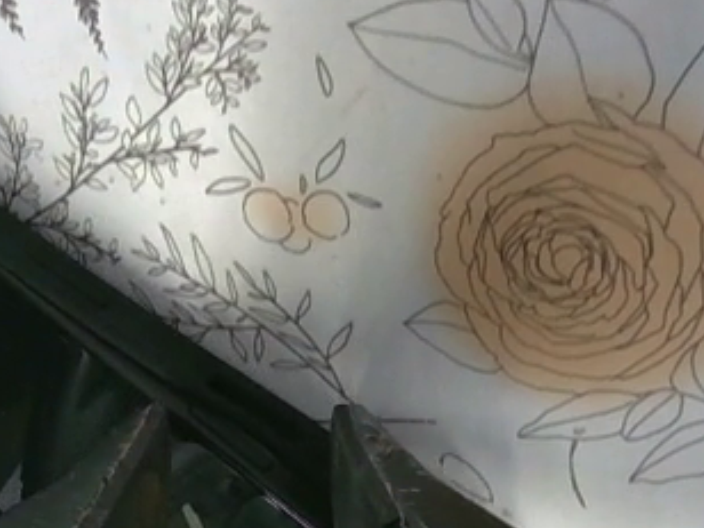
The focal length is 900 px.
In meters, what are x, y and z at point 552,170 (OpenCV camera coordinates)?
(0.027, -0.012, 0.125)

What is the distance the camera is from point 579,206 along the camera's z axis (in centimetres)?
12.5

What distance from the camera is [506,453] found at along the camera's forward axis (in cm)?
14.6

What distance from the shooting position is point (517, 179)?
127 mm

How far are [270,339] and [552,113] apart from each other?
6.2cm

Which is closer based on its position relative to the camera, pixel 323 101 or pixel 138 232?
pixel 323 101

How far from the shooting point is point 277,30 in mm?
134

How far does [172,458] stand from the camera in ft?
0.520

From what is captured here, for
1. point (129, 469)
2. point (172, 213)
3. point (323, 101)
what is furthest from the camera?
point (172, 213)

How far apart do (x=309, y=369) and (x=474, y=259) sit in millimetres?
38

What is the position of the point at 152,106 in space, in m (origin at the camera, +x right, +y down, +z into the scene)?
(-0.033, -0.026, 0.148)

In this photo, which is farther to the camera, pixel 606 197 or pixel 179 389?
pixel 179 389

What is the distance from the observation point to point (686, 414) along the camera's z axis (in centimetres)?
13.1

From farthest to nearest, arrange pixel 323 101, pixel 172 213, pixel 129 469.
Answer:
pixel 172 213, pixel 323 101, pixel 129 469

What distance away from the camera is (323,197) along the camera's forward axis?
141mm

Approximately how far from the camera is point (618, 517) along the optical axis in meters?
0.142

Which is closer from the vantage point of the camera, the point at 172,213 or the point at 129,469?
the point at 129,469

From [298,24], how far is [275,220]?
32mm

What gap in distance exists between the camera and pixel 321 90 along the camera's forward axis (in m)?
0.134

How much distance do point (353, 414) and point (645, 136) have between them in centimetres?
5.7

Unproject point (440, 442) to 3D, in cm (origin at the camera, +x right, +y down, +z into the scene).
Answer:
(1.4, 3.0, 15.0)

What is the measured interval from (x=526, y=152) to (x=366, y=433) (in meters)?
0.045
